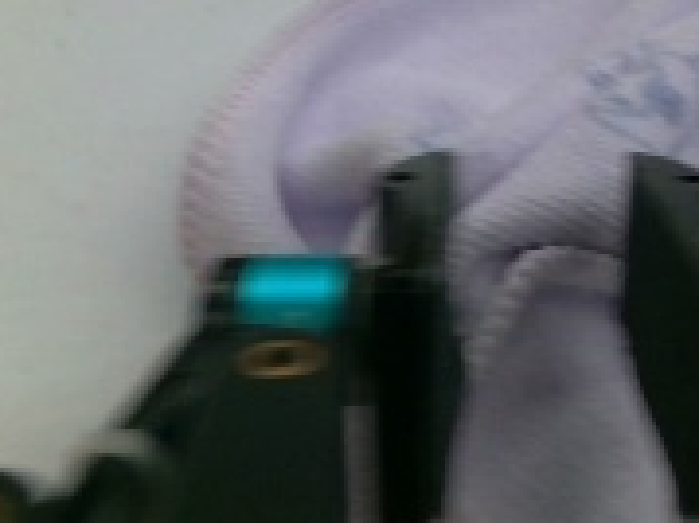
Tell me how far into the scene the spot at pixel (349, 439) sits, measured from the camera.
~0.063m
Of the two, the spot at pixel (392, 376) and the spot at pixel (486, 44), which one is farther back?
the spot at pixel (486, 44)
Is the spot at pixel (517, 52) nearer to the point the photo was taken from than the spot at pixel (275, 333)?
nope
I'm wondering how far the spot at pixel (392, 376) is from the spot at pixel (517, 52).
~0.113m
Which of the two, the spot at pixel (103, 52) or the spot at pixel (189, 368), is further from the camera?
the spot at pixel (103, 52)
